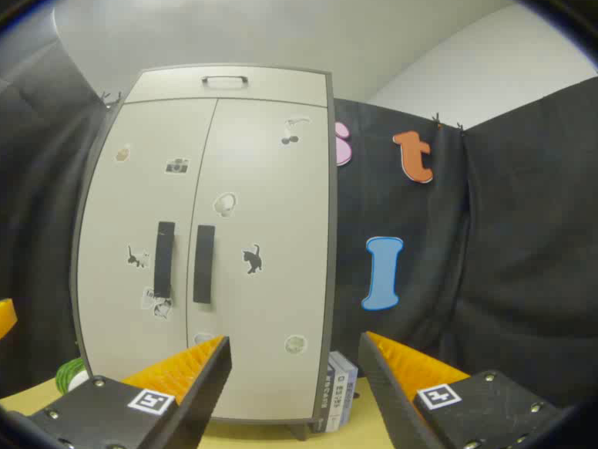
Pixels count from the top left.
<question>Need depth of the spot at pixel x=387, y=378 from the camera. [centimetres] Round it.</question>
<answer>Roughly 9 centimetres from the viewpoint.</answer>
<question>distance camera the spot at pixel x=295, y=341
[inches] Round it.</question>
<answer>Approximately 16 inches.</answer>
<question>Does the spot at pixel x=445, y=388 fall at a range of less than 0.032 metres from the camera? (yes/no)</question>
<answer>no</answer>
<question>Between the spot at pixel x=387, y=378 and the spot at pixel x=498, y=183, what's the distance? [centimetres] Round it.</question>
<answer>Approximately 108 centimetres.</answer>
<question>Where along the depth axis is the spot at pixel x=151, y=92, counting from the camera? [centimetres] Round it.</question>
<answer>Around 46 centimetres.</answer>
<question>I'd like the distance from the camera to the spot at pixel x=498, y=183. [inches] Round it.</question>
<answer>The camera is 30 inches from the spot at pixel x=498, y=183.</answer>
